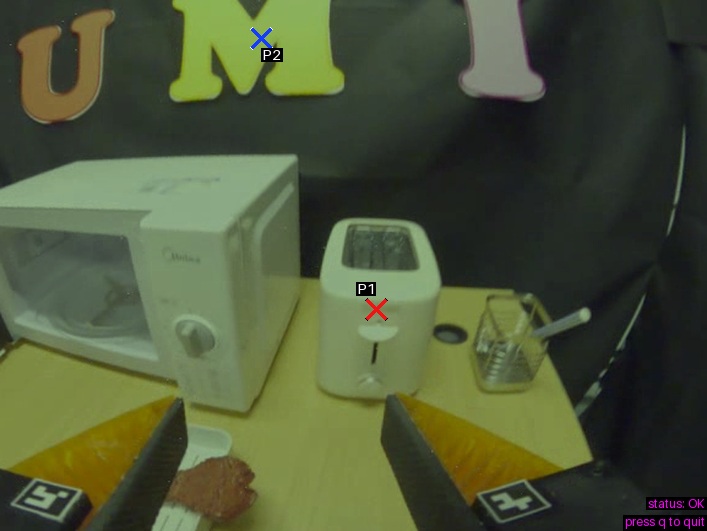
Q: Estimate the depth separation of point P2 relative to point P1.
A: Roughly 22.4 cm.
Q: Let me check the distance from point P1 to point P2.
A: Roughly 60.0 cm.
